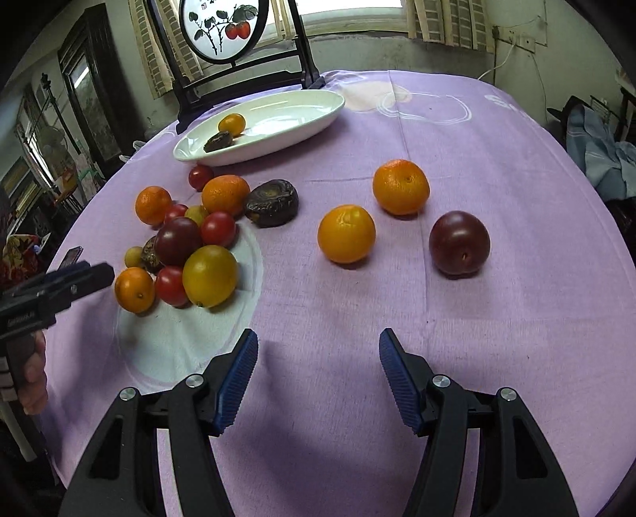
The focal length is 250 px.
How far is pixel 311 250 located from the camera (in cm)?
17.1

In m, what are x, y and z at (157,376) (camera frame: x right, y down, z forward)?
(-0.113, 0.073, 0.132)

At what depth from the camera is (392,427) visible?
3.84 inches

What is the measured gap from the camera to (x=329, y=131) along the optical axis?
0.918 ft

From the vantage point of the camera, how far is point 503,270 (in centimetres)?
12.9

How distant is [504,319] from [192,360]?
19.5 centimetres

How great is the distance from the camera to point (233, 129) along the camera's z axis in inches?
12.11

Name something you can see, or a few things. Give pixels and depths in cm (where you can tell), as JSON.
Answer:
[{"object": "white plate", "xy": [318, 111]}, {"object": "dark plum", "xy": [459, 243], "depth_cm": 11.8}]

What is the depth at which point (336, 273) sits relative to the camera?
156 millimetres

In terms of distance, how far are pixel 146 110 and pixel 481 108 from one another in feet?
5.950

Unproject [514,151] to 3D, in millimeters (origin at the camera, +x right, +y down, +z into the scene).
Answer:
(231, -142, 195)

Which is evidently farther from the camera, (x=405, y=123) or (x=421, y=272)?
(x=405, y=123)

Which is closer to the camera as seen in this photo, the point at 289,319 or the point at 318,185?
the point at 289,319

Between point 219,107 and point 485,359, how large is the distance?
704 millimetres

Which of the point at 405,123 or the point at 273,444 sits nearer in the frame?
the point at 273,444

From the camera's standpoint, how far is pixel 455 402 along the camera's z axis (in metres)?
0.061

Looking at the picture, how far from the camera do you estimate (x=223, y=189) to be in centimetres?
18.8
